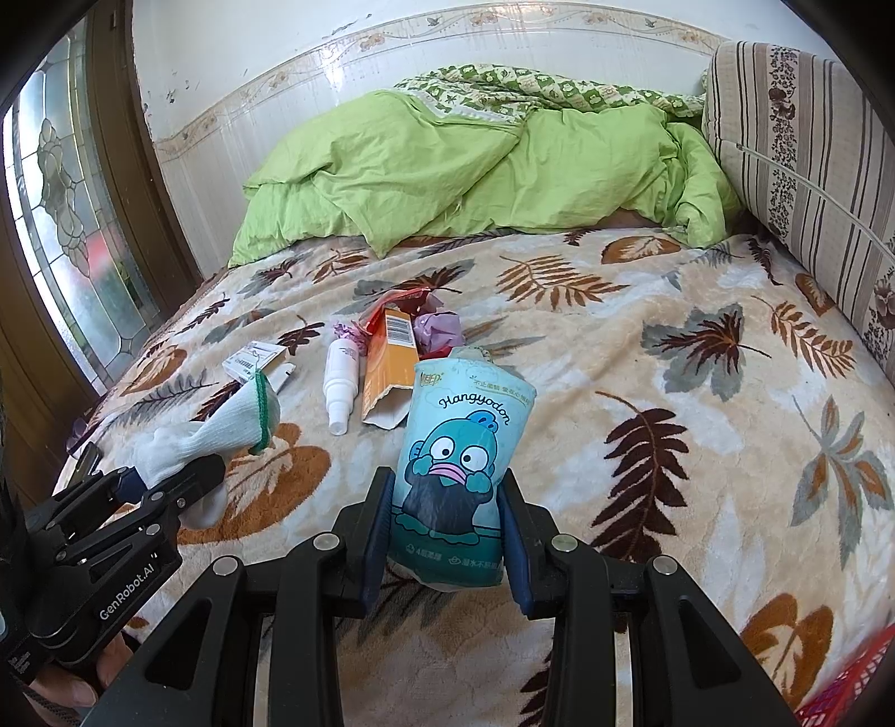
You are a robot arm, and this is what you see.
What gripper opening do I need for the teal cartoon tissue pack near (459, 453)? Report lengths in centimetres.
3 cm
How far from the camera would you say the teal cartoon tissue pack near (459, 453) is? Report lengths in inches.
4 in
